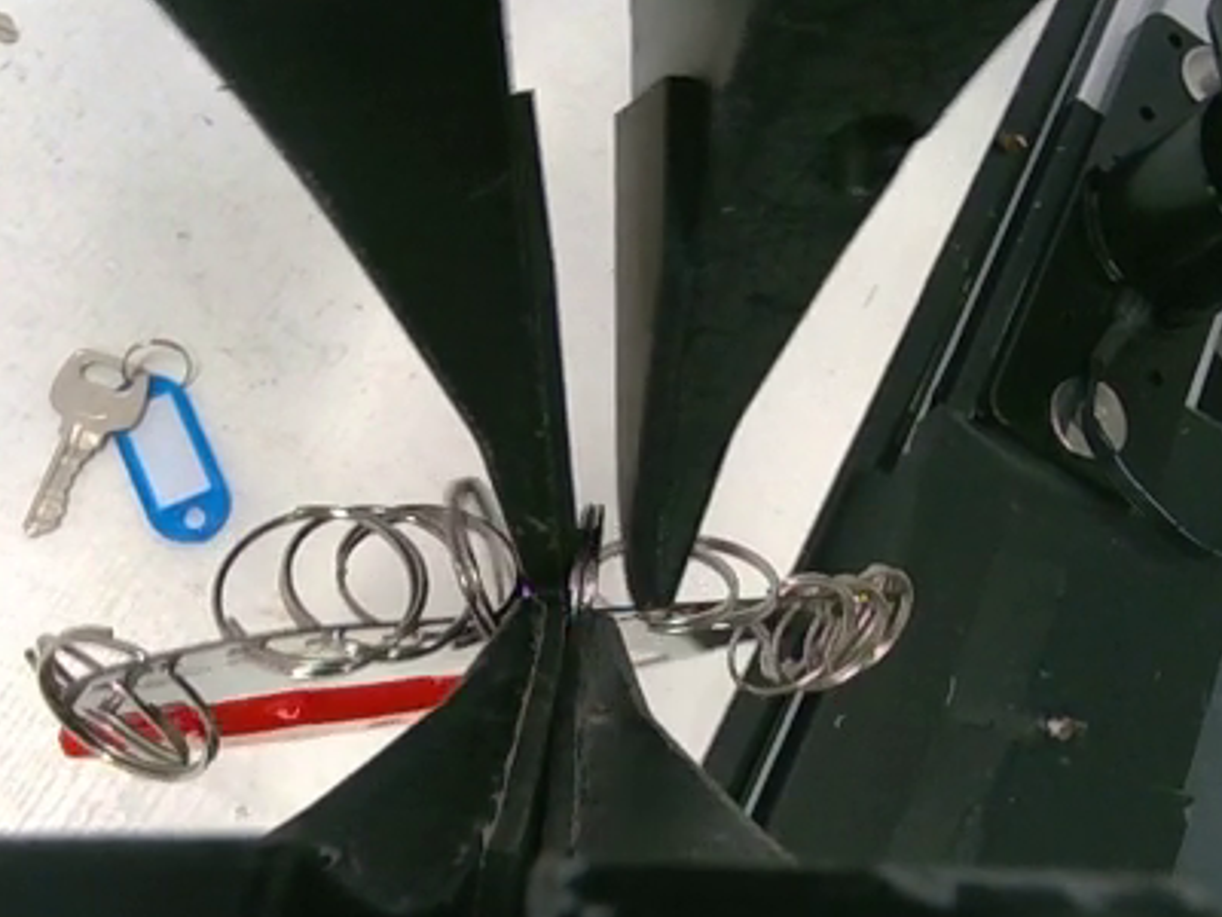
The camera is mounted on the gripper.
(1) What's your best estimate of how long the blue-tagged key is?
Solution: 1.6 inches
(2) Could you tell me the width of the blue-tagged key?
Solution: 0.9 inches
